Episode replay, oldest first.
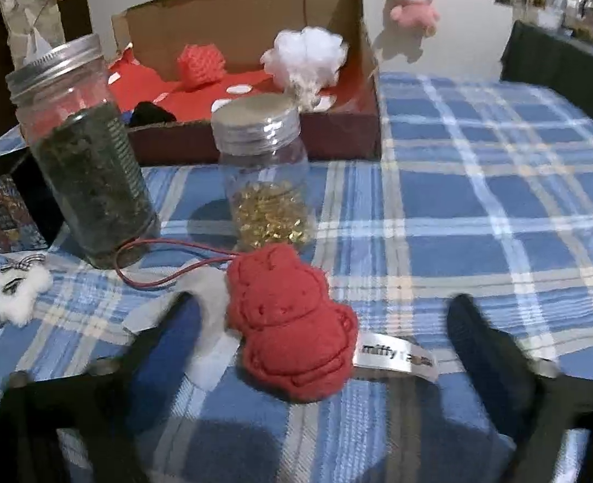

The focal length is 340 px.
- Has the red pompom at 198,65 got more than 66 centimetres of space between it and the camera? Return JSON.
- {"value": false}
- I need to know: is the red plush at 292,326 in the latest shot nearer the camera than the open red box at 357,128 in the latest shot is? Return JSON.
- {"value": true}
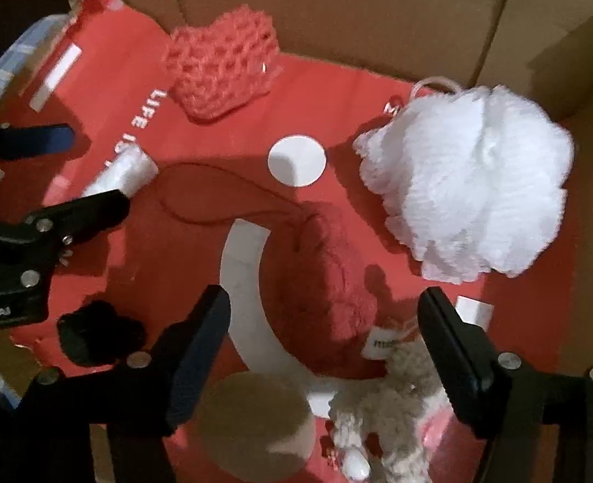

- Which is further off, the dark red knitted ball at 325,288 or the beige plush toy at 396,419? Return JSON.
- {"value": "dark red knitted ball"}
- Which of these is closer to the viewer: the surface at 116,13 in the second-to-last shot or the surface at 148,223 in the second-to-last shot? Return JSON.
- {"value": "surface at 148,223 in the second-to-last shot"}
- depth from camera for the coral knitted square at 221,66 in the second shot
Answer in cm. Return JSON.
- {"value_cm": 15.3}
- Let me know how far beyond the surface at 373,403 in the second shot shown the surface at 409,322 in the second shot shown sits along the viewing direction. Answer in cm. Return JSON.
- {"value_cm": 3.0}
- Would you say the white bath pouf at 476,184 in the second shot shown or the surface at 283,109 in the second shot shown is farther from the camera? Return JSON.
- {"value": "surface at 283,109 in the second shot shown"}
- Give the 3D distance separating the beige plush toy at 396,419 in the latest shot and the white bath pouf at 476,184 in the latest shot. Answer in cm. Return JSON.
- {"value_cm": 8.9}
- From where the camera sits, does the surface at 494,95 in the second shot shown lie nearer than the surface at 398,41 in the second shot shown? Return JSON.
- {"value": true}
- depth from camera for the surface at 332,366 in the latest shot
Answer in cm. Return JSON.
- {"value_cm": 13.7}
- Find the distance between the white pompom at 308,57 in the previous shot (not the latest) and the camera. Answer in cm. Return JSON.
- {"value_cm": 32.3}
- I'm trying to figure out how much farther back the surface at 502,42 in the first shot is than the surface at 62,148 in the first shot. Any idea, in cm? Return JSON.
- {"value_cm": 83.3}
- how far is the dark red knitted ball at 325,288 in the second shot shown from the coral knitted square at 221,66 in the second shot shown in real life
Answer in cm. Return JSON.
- {"value_cm": 12.0}
